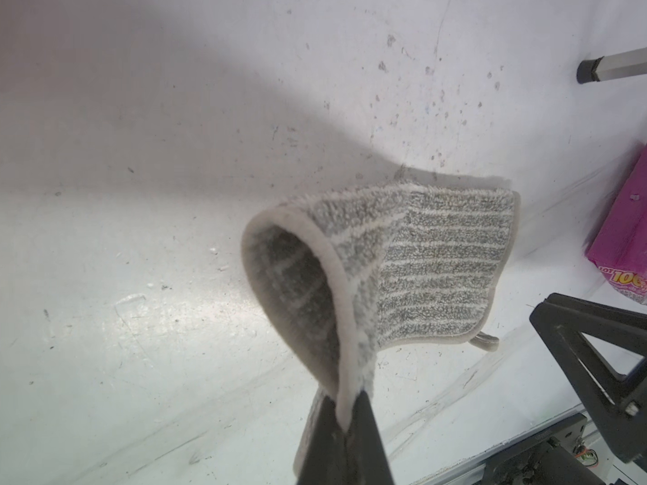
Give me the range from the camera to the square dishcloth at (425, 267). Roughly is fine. 20cm
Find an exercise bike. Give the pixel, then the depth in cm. I can't answer that: there isn't an exercise bike in the photo.
